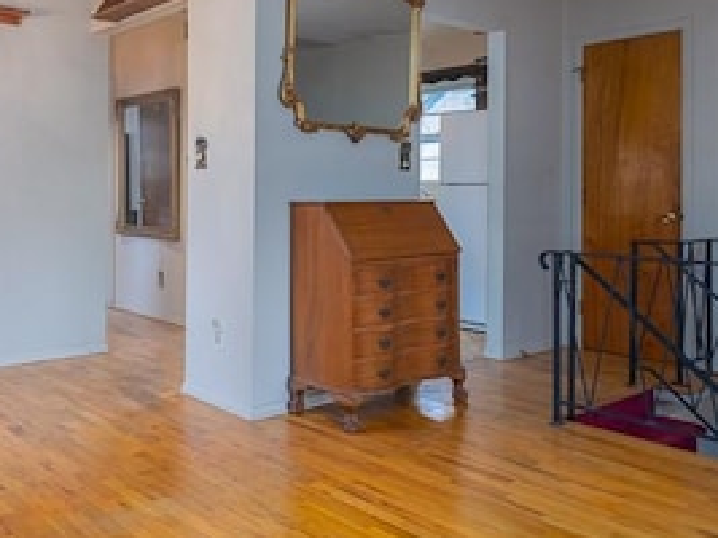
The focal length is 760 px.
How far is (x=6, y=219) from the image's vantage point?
4590mm

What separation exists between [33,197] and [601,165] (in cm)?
396

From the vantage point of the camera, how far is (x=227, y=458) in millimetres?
3312

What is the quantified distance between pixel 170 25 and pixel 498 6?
109 inches

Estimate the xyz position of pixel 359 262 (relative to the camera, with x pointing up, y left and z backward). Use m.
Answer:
(0.04, 0.02, -3.77)

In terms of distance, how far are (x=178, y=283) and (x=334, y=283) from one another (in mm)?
2974

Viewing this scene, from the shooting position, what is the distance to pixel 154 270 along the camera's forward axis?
672 centimetres

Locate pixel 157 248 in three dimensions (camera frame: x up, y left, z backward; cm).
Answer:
(19, 184, -669)

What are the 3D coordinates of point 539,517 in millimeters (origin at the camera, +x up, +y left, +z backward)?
(-868, -608, -2934)

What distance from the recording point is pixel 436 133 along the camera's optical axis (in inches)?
267

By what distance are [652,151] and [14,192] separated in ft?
14.0

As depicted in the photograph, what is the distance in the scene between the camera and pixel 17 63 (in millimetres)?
4539

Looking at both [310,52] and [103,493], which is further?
[310,52]

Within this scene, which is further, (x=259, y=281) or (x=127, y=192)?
(x=127, y=192)

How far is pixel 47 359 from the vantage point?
482 cm

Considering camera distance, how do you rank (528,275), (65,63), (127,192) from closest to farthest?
(65,63) < (528,275) < (127,192)

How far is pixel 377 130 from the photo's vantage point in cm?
445

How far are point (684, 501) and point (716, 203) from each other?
264cm

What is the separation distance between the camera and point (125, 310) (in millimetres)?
7016

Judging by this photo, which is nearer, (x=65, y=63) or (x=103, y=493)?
(x=103, y=493)

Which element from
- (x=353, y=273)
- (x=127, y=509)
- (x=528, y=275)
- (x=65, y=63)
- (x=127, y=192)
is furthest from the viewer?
(x=127, y=192)

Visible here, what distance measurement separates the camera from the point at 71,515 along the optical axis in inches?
105

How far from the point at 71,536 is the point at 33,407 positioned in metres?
1.54
